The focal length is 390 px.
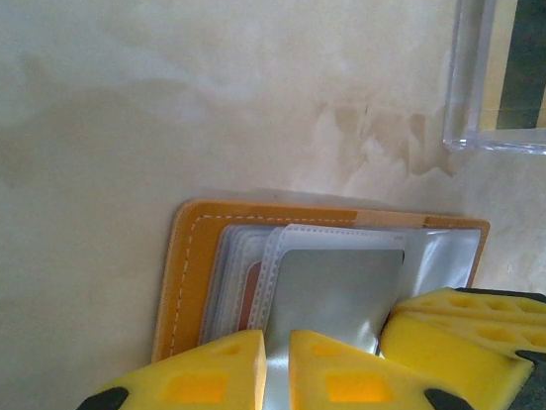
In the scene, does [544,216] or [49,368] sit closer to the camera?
[49,368]

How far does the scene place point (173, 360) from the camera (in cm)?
7.3

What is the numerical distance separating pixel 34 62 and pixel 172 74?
0.87 inches

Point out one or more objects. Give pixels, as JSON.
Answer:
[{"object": "clear box", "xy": [515, 64]}, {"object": "clear pocket leaf", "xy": [298, 244]}]

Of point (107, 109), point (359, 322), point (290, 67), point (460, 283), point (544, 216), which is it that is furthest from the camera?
point (544, 216)

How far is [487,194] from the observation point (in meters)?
0.186

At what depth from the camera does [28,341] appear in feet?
0.226

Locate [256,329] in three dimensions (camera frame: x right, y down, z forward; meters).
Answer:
(-0.004, 0.030, 0.094)

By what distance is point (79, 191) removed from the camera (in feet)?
0.219

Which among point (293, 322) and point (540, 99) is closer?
point (293, 322)

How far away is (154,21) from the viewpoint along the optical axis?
0.217 feet

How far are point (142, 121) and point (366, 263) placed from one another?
7.5 centimetres

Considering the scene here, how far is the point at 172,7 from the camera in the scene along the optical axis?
67 millimetres

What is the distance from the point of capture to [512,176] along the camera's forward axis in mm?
202

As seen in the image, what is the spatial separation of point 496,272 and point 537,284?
0.118 m

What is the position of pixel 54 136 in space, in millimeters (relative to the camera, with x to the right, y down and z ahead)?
(-35, -11, 62)

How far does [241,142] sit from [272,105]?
11 millimetres

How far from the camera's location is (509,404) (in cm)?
9.9
